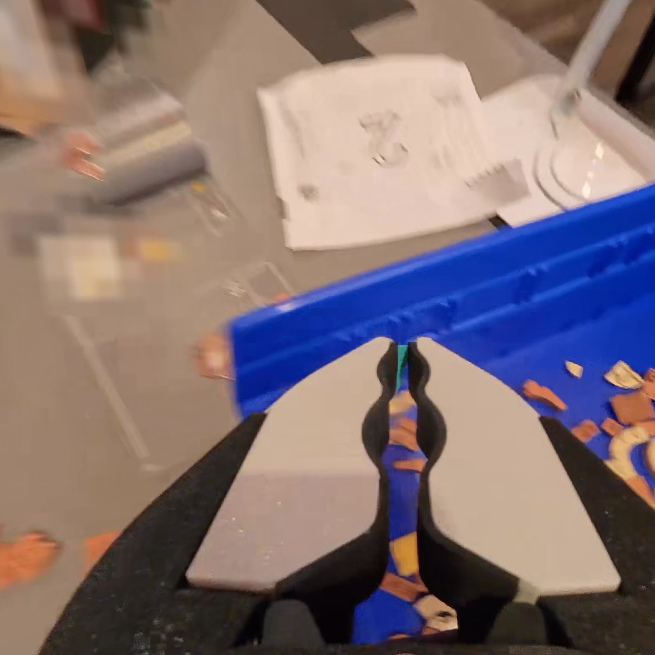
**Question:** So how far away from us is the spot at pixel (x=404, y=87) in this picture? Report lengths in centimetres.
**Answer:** 35.3 cm

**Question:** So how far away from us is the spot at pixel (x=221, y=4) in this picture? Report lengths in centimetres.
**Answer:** 47.7 cm

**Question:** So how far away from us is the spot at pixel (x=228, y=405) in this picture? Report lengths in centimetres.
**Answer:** 25.8 cm

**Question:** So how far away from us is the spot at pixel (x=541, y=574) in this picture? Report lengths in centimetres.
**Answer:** 5.7 cm

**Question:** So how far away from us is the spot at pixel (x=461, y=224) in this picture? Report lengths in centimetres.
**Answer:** 30.6 cm

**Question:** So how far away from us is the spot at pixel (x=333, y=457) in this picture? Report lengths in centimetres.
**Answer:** 8.3 cm

